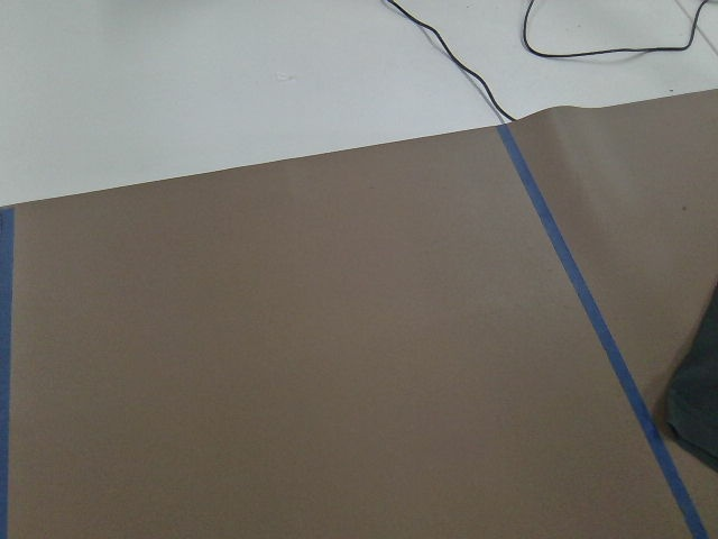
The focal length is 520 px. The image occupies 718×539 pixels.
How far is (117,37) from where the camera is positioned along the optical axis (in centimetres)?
61.2

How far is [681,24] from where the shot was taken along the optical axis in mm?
701

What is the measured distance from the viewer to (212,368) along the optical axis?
345mm

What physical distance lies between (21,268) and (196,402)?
0.532 ft

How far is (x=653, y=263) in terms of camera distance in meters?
0.405

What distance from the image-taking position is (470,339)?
14.42 inches

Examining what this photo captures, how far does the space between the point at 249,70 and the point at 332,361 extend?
0.402 meters

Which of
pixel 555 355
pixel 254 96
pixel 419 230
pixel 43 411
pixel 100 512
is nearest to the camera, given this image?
pixel 100 512

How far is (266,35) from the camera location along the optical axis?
631 mm

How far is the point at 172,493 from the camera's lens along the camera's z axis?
1.019 ft

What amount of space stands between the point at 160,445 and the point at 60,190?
0.320 metres

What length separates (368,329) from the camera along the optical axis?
0.365m

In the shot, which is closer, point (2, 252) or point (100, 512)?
point (100, 512)

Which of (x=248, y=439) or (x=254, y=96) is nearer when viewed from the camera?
(x=248, y=439)

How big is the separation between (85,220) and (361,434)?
255 millimetres

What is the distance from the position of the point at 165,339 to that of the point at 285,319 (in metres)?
0.081

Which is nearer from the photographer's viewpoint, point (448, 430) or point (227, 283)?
point (448, 430)

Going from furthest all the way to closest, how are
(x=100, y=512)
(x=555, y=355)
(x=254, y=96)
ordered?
(x=254, y=96)
(x=555, y=355)
(x=100, y=512)

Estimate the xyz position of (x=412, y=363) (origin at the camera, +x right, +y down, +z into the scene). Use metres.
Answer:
(0.036, 0.062, 0.356)

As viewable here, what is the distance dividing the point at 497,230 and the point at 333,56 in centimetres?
34.1

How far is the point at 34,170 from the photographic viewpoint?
0.523 meters

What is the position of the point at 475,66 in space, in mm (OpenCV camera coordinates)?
(141, -251, 637)

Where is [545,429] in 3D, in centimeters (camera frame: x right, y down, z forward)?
(12.2, 10.3, 34.2)
